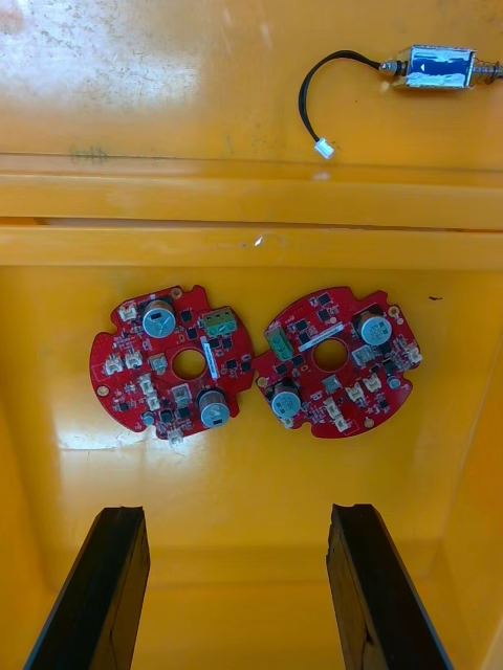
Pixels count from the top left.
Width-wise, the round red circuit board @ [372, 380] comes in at 9 cm.
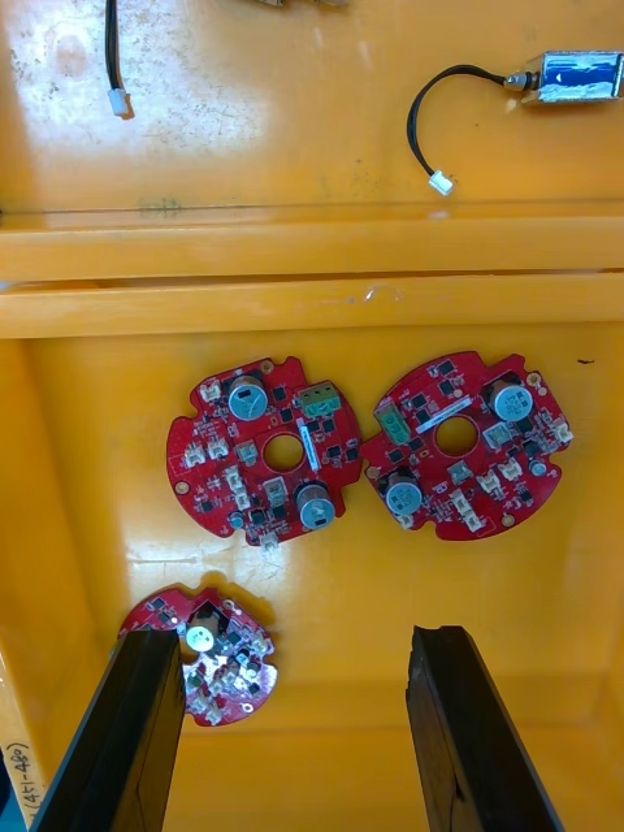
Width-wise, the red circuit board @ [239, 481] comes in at 9 cm.
